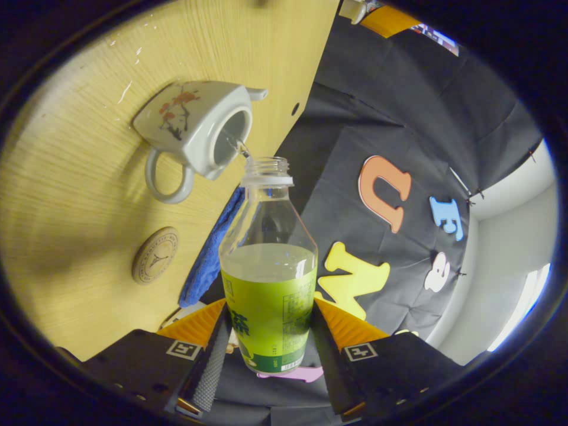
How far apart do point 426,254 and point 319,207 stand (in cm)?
68.1

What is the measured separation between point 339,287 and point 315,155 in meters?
0.584

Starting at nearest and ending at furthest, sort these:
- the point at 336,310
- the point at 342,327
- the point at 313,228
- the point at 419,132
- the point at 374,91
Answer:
1. the point at 342,327
2. the point at 336,310
3. the point at 313,228
4. the point at 374,91
5. the point at 419,132

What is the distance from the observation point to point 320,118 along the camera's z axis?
2.534 ft

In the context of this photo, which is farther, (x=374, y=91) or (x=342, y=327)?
(x=374, y=91)

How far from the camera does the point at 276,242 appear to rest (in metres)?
0.100

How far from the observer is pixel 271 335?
0.318 feet

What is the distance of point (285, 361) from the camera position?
103 mm

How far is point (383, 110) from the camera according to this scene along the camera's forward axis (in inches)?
32.93

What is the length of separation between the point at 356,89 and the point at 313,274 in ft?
3.696

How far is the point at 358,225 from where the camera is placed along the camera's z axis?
69.9cm

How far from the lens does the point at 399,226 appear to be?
2.448ft

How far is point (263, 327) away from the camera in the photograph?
9.6 cm

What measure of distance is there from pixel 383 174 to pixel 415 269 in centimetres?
54.1

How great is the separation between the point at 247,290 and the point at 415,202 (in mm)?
994

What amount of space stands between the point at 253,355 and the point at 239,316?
0.047 metres

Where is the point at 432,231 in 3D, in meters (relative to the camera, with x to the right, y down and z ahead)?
(0.814, 0.107, 0.798)

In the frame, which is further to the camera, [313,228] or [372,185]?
[372,185]

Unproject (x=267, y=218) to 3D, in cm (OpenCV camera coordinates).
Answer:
(-0.9, 0.4, 10.4)

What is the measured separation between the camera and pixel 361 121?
2.703ft

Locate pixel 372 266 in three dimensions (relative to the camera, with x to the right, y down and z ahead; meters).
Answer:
(0.358, 0.240, 0.676)

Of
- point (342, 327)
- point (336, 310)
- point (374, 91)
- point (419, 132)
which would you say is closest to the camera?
point (342, 327)

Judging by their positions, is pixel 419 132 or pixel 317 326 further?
pixel 419 132
